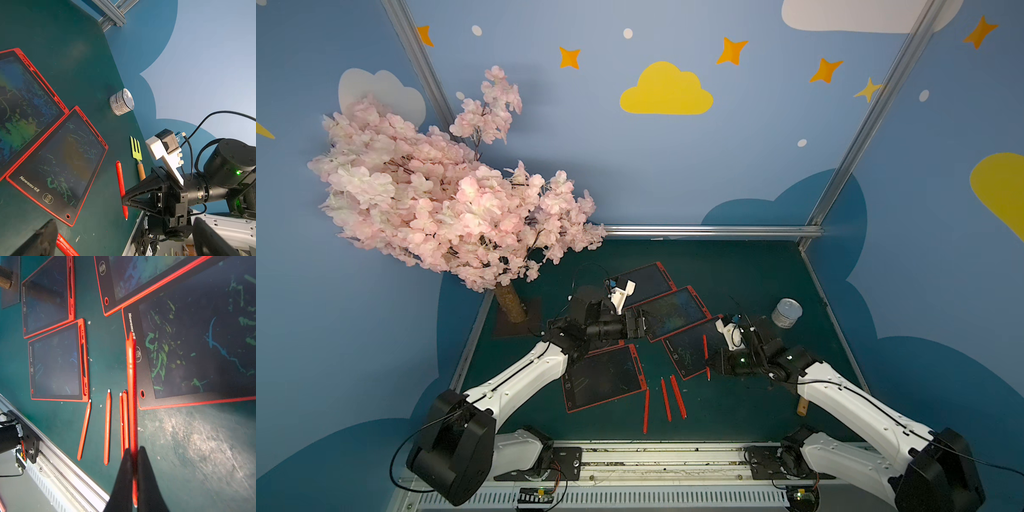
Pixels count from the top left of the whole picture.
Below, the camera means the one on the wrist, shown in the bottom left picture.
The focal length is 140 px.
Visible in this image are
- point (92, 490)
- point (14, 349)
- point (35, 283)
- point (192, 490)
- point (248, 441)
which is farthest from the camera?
point (14, 349)

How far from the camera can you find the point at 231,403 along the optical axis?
14.6cm

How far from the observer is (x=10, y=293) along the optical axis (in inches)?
17.78

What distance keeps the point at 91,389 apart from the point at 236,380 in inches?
8.46

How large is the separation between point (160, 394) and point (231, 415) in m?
0.079

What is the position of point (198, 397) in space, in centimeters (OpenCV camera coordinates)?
(8.1, 1.4, 16.3)

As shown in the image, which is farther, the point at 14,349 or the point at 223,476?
the point at 14,349

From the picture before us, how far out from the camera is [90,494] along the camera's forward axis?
0.921 ft

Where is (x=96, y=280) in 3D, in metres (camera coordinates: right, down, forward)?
(-0.054, -0.169, 0.242)

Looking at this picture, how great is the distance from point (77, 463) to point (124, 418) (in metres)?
0.158

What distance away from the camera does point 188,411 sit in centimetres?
17.2

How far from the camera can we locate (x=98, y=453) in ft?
0.865

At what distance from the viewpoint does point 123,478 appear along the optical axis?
0.249 ft

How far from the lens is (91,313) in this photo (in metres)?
0.254

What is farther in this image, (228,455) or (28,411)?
(28,411)

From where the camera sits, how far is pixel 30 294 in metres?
0.374

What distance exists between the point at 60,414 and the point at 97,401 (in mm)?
121
